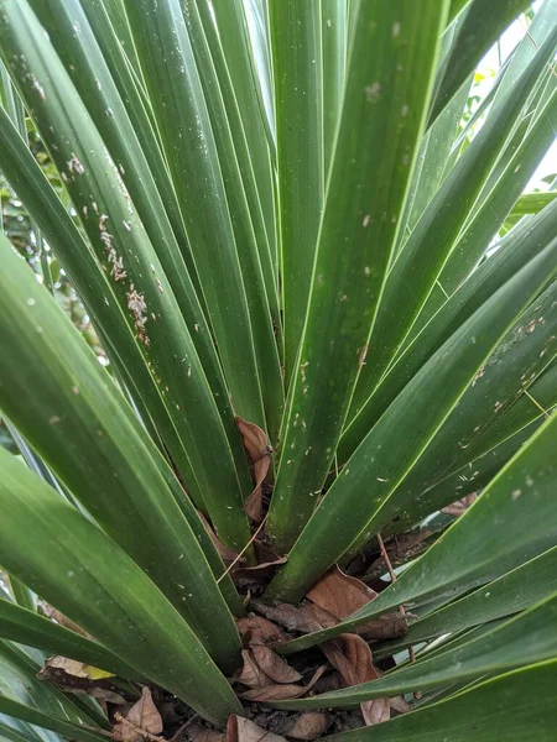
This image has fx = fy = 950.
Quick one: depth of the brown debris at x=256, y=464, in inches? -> Around 28.3 inches.
